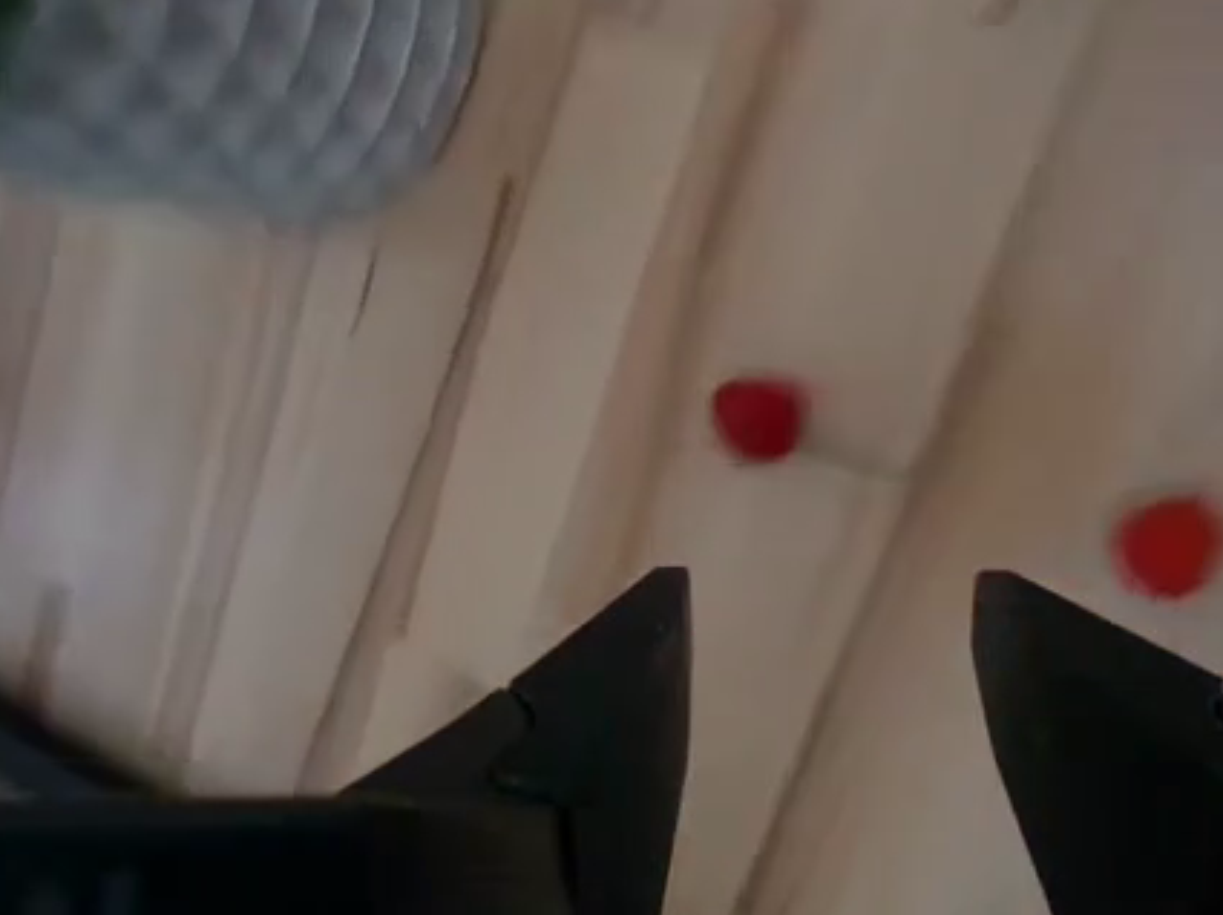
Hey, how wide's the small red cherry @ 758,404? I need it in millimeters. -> Looks like 25 millimeters.
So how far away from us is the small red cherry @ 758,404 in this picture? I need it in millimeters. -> Looks like 257 millimeters.
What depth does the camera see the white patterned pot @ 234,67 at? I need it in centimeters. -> Its depth is about 20.5 centimeters.
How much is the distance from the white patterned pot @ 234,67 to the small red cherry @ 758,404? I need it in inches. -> Just about 5.8 inches.
